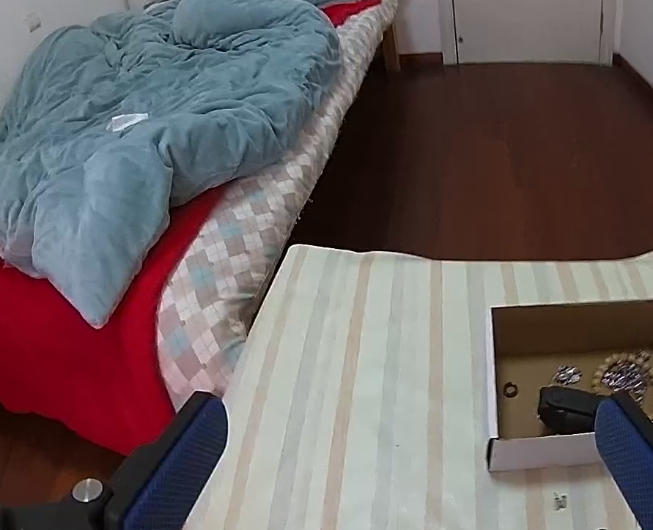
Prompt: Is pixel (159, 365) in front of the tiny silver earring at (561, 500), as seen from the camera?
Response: No

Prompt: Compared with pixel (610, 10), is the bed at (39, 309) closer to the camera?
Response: Yes

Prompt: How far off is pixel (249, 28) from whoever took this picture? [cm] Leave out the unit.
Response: 117.4

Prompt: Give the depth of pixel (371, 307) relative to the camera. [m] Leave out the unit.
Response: 0.477

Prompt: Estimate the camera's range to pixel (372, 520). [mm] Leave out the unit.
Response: 314

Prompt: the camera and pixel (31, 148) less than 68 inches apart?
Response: Yes

